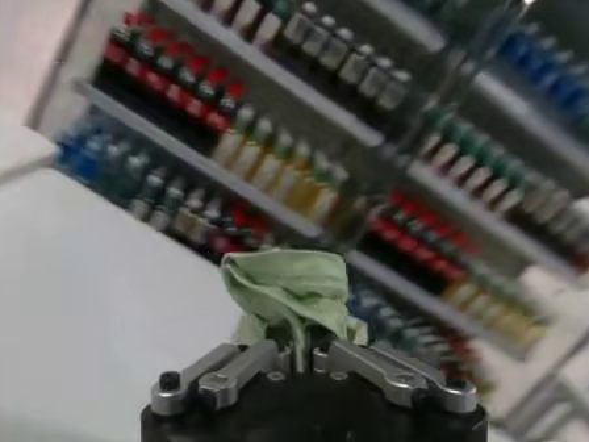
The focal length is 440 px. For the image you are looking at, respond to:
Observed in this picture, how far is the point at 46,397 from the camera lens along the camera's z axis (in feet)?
0.947

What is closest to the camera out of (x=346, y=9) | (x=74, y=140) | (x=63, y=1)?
(x=74, y=140)

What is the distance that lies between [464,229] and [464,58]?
2.687 feet

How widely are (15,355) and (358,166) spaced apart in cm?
127.5

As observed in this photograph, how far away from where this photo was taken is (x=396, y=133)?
136.4 centimetres

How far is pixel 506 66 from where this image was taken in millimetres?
1467

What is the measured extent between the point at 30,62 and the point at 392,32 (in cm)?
161.9

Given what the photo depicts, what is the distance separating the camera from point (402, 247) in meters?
1.541

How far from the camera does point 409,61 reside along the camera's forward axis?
60.52 inches

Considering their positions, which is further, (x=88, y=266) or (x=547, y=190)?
(x=547, y=190)

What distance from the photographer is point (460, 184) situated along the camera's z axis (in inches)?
60.60

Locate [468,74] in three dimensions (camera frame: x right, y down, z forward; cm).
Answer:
(50.5, -42.5, 128.9)

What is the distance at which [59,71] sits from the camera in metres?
1.187

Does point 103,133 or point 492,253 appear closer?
point 103,133

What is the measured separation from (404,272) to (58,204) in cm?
129.6

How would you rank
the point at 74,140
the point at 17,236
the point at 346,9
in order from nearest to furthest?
the point at 17,236
the point at 74,140
the point at 346,9

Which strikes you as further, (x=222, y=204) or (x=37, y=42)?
(x=37, y=42)

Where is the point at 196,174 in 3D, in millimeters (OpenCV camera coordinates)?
(-370, -175, 1619)

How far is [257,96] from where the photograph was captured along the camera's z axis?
5.412 feet

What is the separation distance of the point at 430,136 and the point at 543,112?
19.80 inches

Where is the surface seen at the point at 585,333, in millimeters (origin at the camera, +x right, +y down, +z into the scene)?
(1045, 404, 1594)

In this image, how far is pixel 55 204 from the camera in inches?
19.48

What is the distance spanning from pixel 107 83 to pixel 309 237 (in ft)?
2.687
